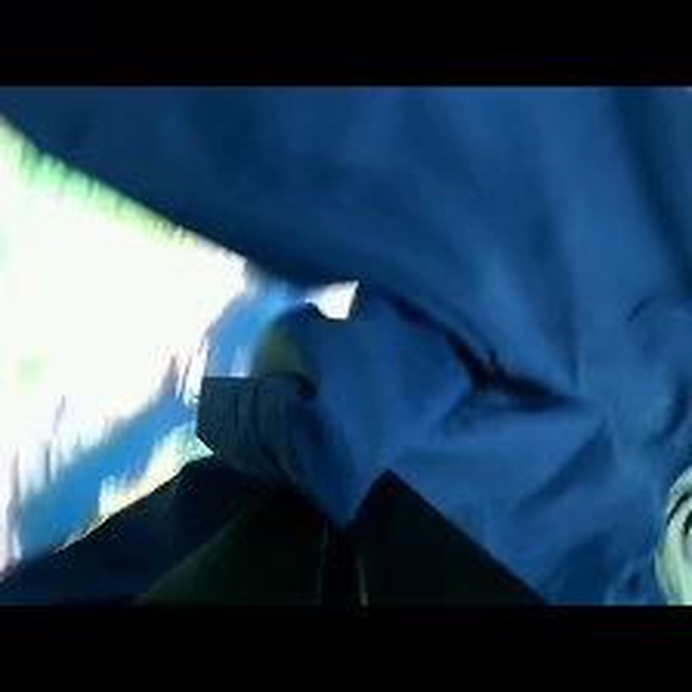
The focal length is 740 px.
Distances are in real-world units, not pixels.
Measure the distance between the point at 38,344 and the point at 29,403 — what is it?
0.020m

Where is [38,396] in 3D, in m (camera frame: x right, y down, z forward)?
(-0.094, 0.013, 0.247)

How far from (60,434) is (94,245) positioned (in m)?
0.065

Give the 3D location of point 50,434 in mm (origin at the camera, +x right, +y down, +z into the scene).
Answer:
(-92, 26, 251)

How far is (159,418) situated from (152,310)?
0.131 ft

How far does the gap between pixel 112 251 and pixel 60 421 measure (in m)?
0.061

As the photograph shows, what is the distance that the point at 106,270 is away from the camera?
9.94 inches

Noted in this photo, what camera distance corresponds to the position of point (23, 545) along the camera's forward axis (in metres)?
0.252

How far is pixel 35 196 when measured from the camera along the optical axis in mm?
233

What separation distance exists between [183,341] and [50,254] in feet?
0.185

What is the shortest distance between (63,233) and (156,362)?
5.6cm

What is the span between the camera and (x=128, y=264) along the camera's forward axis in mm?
257

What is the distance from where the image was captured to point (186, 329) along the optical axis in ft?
0.896

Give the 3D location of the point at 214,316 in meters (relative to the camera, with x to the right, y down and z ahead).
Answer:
(-0.040, -0.015, 0.277)

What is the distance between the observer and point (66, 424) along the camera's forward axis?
0.254m

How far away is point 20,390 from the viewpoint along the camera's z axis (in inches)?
9.57

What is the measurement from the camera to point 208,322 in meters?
0.277

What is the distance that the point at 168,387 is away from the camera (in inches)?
10.75
